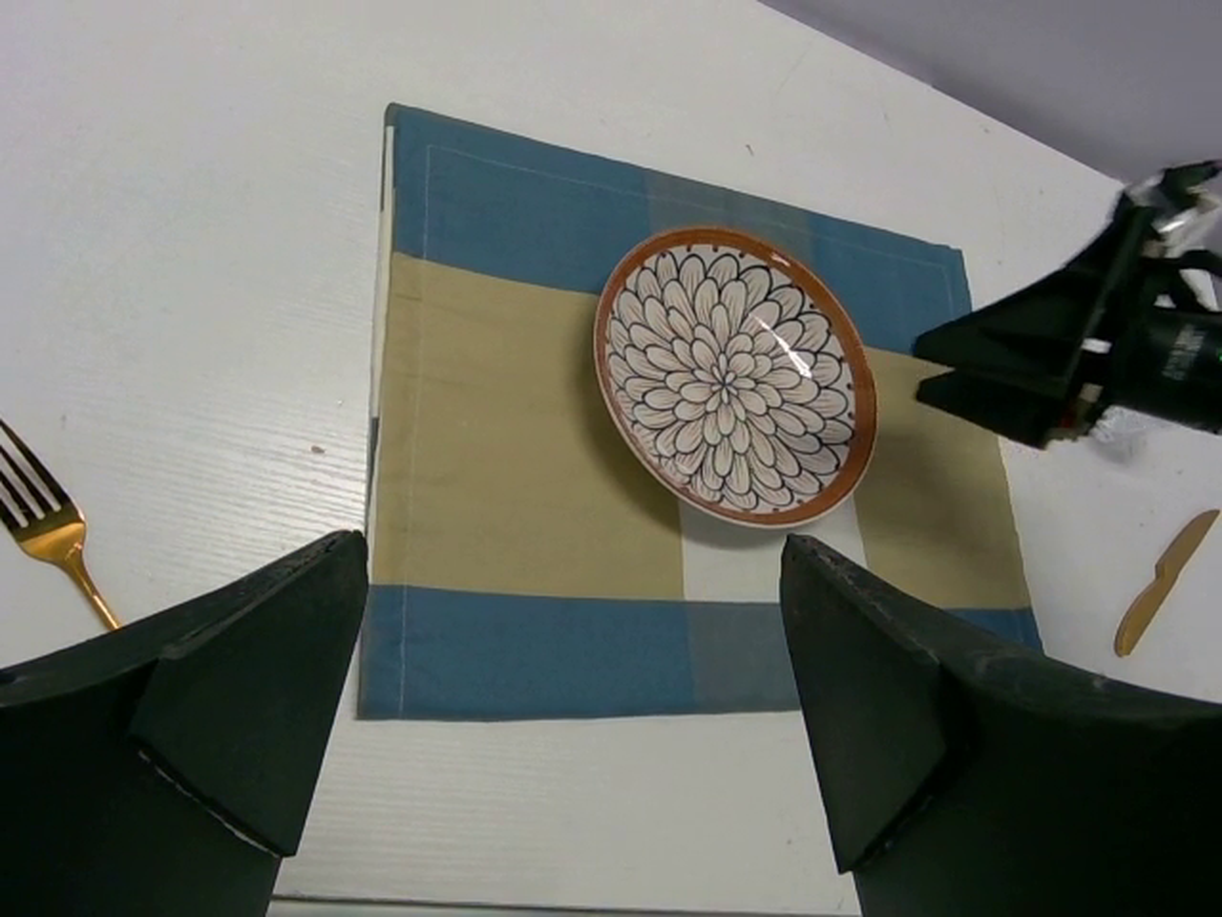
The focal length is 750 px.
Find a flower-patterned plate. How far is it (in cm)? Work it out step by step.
Location: (736, 381)
Edge pixels: (641, 244), (830, 509)
Size in pixels = √((830 − 641)² + (509 − 244)²) = 325 px
Physical size ≈ 20.6 cm
Distance from the camera = focal length × physical size ÷ size in pixels = 750 × 20.6 ÷ 325 = 47.5 cm
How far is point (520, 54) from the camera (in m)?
0.53
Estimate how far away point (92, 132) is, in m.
0.40
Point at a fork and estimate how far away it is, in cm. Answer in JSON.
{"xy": [44, 520], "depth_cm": 33.8}
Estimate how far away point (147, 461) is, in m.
0.36
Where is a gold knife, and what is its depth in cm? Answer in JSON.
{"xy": [1177, 554], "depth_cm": 63.6}
